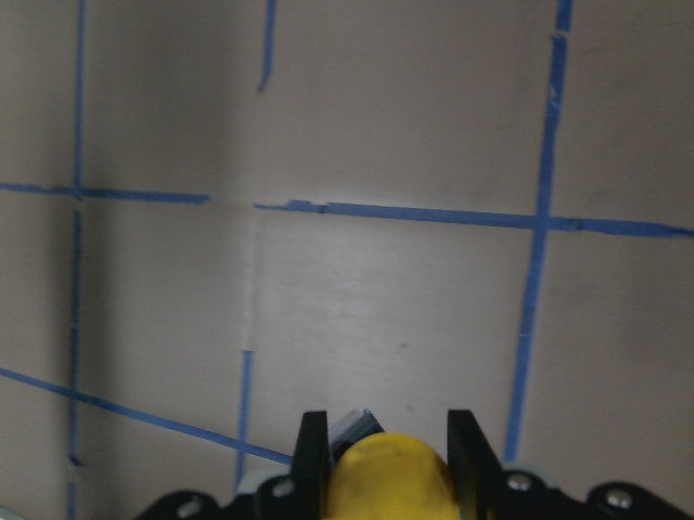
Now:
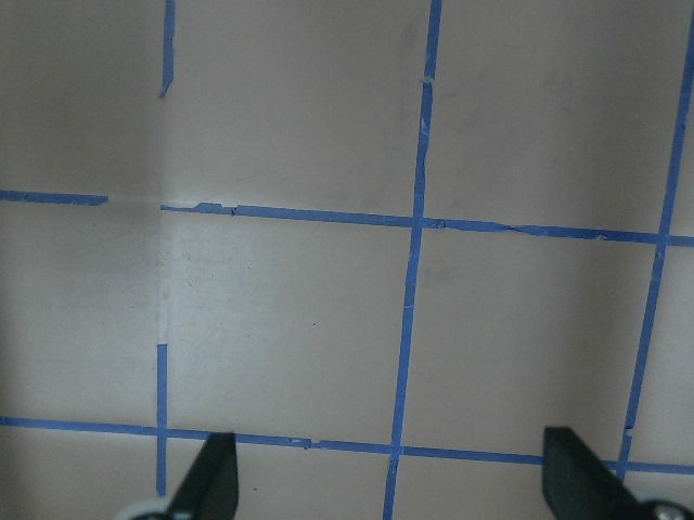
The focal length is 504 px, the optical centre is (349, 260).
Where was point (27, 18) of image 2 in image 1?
[152, 26]
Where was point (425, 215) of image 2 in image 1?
[553, 212]
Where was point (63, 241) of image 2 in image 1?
[168, 237]
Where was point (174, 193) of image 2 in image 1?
[266, 190]
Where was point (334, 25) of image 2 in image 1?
out of view
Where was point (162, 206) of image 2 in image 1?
[254, 204]
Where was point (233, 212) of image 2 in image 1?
[323, 210]
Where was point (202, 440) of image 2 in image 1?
[280, 465]
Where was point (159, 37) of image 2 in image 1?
[260, 27]
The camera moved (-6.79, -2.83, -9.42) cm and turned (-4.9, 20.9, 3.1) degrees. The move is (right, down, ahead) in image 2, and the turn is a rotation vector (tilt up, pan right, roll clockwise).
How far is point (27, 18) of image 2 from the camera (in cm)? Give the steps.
Same point in image 1: (152, 26)
Lens distortion: small
Without the rotation = (152, 26) rotated by (4.9, -20.9, -3.1) degrees = (-149, -82)
Shift in x = -149 − 27 = -176 px
Pixels from centre = -149 − 349 = -498 px
Depth = (focal length × move right − pixels from centre × move ahead) / shift = (504 × (-6.79) − (-498) × (-9.42)) / (-176) = (-3422.16 − 4691.16) / (-176) = -8113.32 / (-176) = 46.1 cm
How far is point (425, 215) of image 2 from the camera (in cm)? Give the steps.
Same point in image 1: (553, 212)
Lens distortion: small
Without the rotation = (553, 212) rotated by (4.9, -20.9, -3.1) degrees = (356, 167)
Shift in x = 356 − 425 = -69 px
Pixels from centre = 356 − 349 = 7 px
Depth = (focal length × move right − pixels from centre × move ahead) / shift = (504 × (-6.79) − 7 × (-9.42)) / (-69) = (-3422.16 − (-65.94)) / (-69) = -3356.22 / (-69) = 48.6 cm
